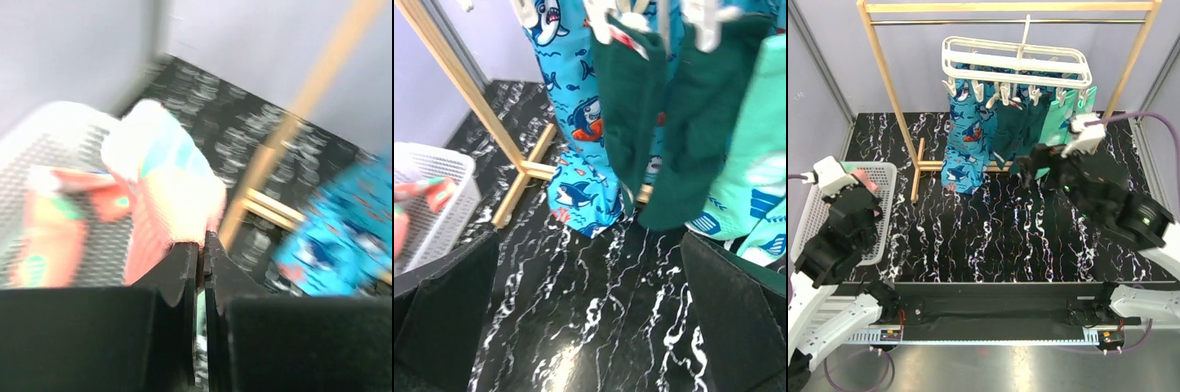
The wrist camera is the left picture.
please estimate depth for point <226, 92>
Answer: 70.2 cm.
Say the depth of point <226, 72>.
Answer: 71.6 cm.
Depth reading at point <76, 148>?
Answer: 49.6 cm.
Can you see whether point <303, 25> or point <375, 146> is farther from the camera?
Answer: Point <375, 146>.
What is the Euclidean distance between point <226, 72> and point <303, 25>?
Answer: 19.8 cm.
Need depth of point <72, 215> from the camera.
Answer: 41.7 cm.
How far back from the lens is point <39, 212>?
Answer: 41.6 cm.
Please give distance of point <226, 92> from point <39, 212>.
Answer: 46.6 cm.
